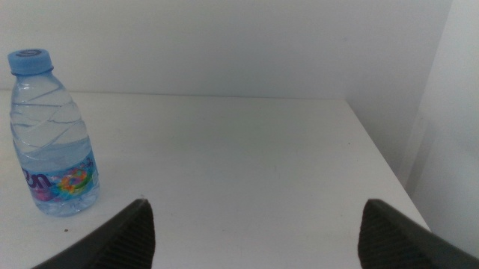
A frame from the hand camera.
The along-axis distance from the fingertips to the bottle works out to 0.185 m.
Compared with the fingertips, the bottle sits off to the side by 0.177 m to the left.
